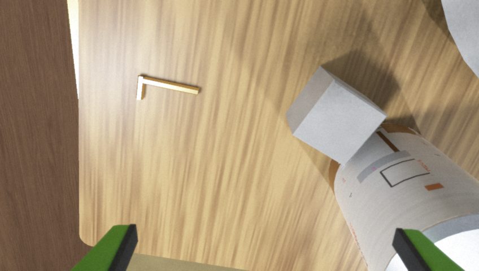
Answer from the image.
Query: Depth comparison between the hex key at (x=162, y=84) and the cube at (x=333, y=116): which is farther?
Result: the hex key
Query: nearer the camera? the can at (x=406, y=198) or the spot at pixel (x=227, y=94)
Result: the can at (x=406, y=198)
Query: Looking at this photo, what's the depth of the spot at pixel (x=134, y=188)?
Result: approx. 255 mm
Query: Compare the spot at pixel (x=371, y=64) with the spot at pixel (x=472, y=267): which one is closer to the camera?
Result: the spot at pixel (x=472, y=267)
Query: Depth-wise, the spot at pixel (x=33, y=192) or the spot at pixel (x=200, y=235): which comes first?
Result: the spot at pixel (x=200, y=235)
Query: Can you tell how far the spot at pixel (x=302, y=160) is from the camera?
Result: approx. 244 mm
